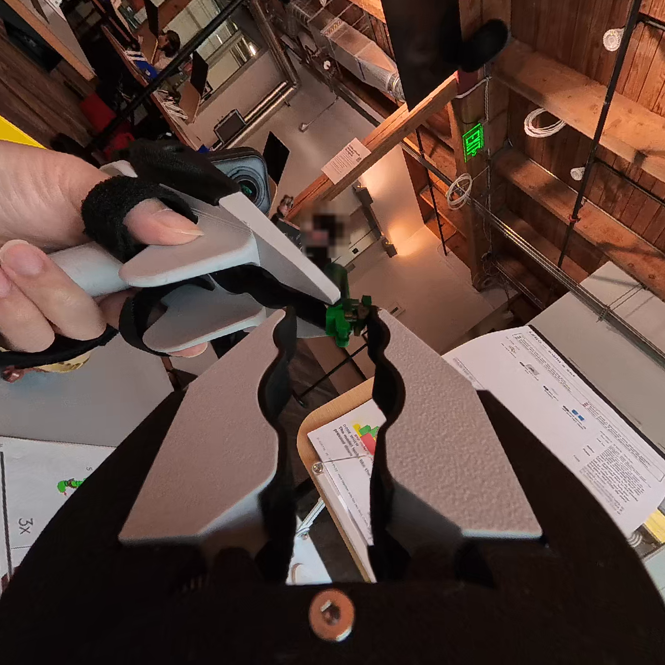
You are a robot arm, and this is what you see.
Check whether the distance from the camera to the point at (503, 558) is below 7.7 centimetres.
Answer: Yep
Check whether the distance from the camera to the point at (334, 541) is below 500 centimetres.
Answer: Yep
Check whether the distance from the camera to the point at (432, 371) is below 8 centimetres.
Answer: Nope
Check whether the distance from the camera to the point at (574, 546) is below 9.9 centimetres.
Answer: Yep
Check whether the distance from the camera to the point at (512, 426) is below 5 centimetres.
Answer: Nope
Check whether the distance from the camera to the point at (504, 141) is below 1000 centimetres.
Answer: Yep
